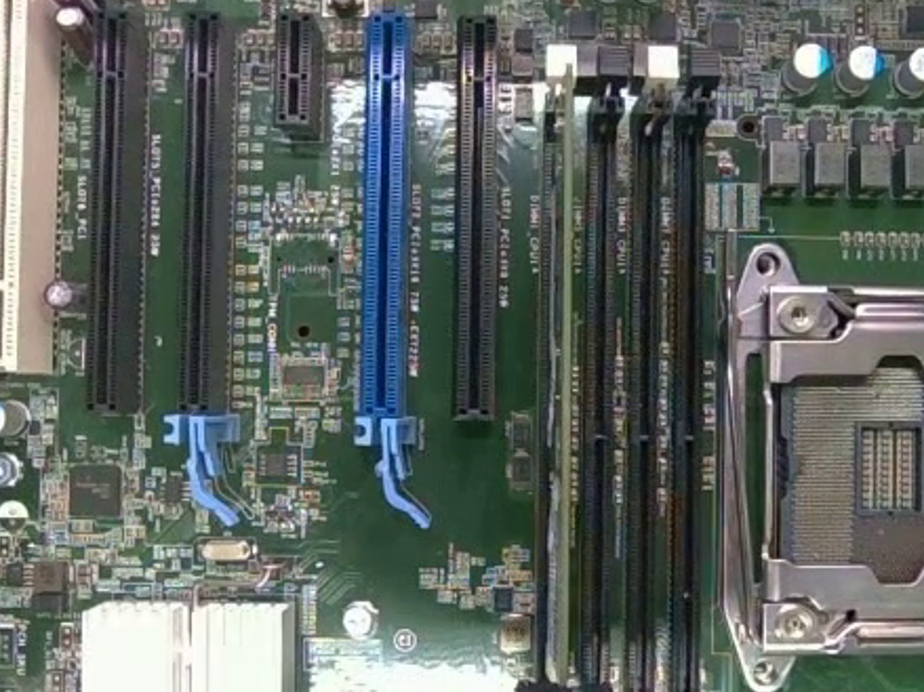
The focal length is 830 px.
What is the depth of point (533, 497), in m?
0.19
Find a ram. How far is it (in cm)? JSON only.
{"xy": [552, 396], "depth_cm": 19.1}
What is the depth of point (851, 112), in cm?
19.4
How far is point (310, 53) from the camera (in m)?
0.19
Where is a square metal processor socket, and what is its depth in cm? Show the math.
Position in the image: (899, 444)
Edge pixels: (900, 289), (900, 653)
Span in the image = 653 − 289 = 364 px
True span ≈ 8.3 cm
Depth = focal length × true span ÷ span in the image = 830 × 8.3 ÷ 364 = 18.9 cm
